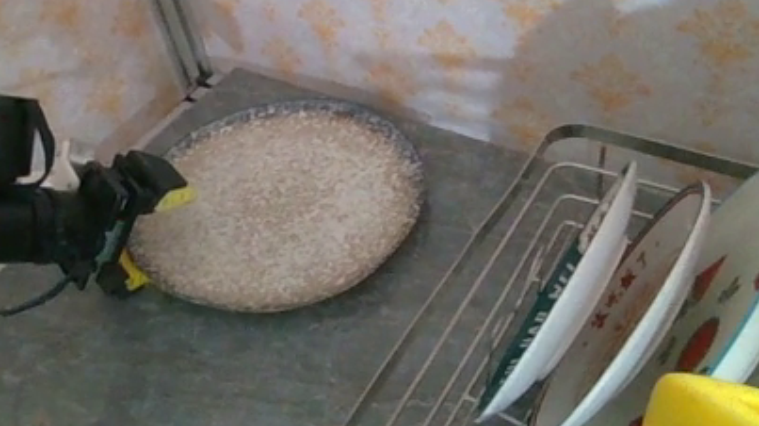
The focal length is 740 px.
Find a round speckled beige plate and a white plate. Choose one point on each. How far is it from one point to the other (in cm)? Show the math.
Round speckled beige plate: pixel (309, 187), depth ≈ 68.3 cm
White plate: pixel (573, 287), depth ≈ 36.2 cm
Difference in the image plane ≈ 11.7 cm
Depth difference = 68.3 − 36.2 = 32.1 cm
Distance = √(difference in the image plane² + depth difference²) = √(11.7² + 32.1²) = 34.2 cm
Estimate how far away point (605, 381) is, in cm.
34.2
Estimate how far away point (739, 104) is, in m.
0.511
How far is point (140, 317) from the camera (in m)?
0.632
